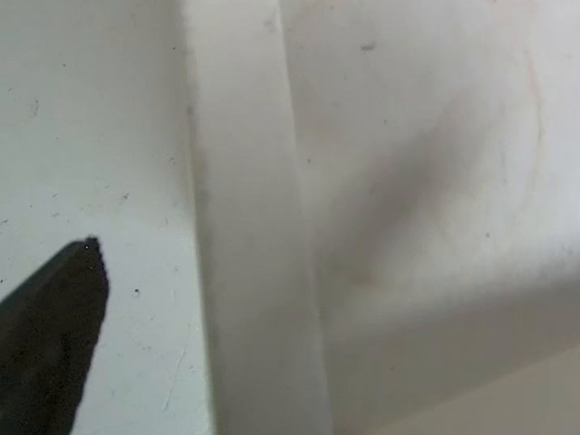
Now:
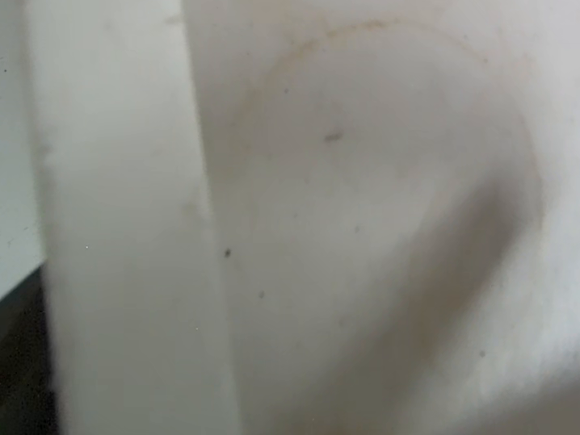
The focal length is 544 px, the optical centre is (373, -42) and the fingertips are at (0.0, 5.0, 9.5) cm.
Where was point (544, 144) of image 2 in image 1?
[544, 73]
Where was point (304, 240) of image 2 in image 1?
[343, 123]
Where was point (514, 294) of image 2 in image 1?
[516, 191]
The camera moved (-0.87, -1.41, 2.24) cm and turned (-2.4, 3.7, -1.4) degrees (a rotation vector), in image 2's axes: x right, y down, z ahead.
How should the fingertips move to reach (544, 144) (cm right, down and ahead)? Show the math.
In image 1: (544, 73)
Lens distortion: small
With the camera's turn undone = (544, 73) rotated by (2.4, -3.7, 1.4) degrees = (502, 51)
Disparity in y = 51 - 144 = -93 px
Pixels from centre = 51 - (-42) = 93 px
Depth = (focal length * move down - pixels from centre * move ahead) / disparity = (544 * (-1.41) - 93 * 2.24) / (-93) = (-767.04 - 208.32) / (-93) = -975.36 / (-93) = 10.5 cm
Right of the camera ≈ 3.3 cm
Down from the camera ≈ 3.4 cm
From the fingertips = (right, down, depth) - fingertips = (3.3, 3.4, 10.5) - (0.0, 5.0, 9.5) = (3.3, -1.6, 1.0) cm
Between the fingers? no
